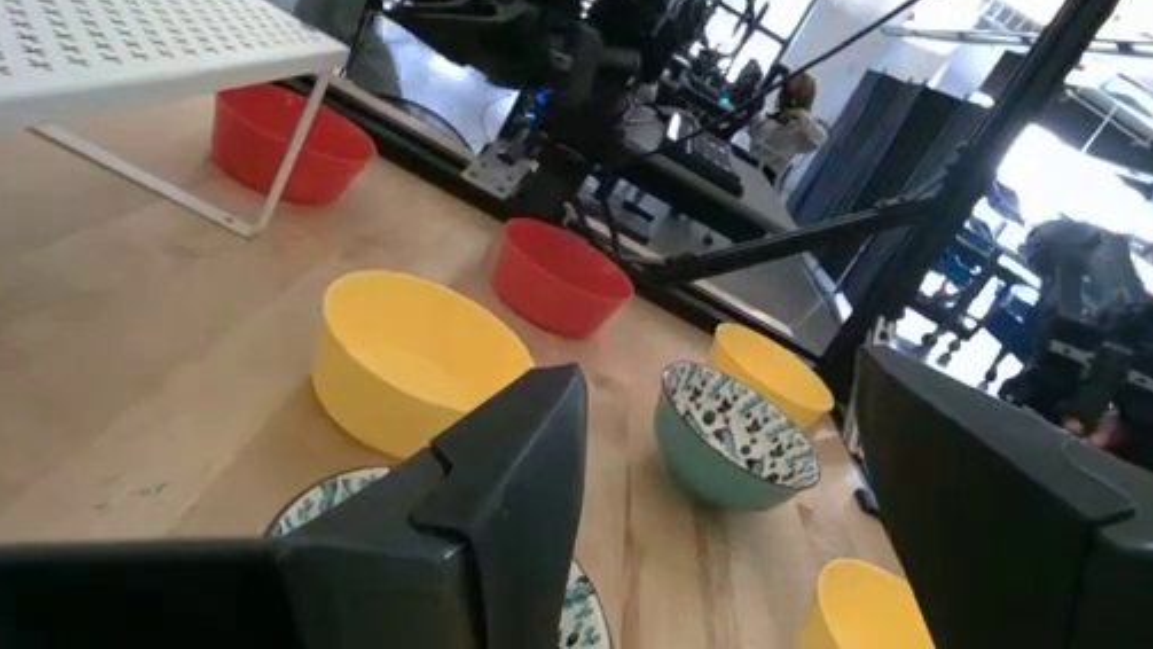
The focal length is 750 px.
Let's figure out how wide the red mini bowl at 560,308 is.
(A) 10 centimetres
(B) 20 centimetres
(C) 14 centimetres
(A) 10 centimetres
The yellow bowl at 422,354 and the red mini bowl at 560,308: which one is nearer to the camera?
(A) the yellow bowl
(B) the red mini bowl
(A) the yellow bowl
Q: distance between the yellow bowl at 422,354 and the red mini bowl at 560,308?
(A) 9 centimetres
(B) 6 centimetres
(C) 15 centimetres
(D) 25 centimetres
(C) 15 centimetres
